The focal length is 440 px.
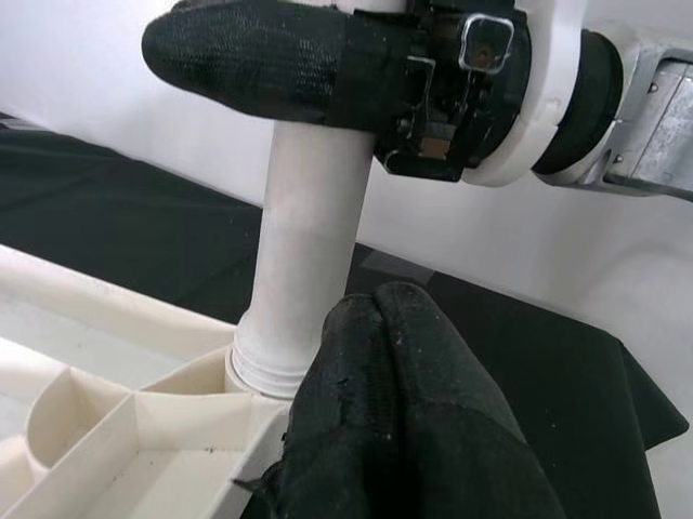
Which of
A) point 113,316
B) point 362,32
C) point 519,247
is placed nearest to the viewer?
point 362,32

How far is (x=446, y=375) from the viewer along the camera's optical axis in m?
0.06

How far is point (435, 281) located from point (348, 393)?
0.32 metres

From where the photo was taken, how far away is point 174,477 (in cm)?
15.7

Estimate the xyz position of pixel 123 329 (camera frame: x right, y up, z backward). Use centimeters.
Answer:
(-11.4, -3.4, -22.4)

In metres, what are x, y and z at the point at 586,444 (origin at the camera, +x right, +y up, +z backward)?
(0.138, -0.107, -0.257)

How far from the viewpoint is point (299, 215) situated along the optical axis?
15.4 cm

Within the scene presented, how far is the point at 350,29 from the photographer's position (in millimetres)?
116

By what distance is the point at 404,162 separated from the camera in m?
0.15

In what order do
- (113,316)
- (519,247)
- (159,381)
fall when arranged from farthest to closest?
1. (519,247)
2. (113,316)
3. (159,381)

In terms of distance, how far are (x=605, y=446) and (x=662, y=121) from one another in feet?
0.65

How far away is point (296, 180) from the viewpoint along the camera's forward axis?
0.486 ft

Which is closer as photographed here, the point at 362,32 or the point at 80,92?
the point at 362,32

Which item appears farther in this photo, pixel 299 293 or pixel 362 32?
pixel 299 293

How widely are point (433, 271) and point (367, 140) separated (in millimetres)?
258

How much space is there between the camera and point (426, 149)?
144 mm

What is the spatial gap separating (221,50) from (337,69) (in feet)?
0.10

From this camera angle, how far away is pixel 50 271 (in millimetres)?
240

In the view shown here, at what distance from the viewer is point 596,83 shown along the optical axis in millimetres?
139

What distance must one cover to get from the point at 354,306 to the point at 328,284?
0.282 feet

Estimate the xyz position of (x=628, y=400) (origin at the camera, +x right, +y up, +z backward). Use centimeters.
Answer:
(19.0, -9.4, -29.9)

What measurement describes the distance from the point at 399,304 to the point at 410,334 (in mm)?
11

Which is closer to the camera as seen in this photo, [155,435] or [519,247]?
[155,435]
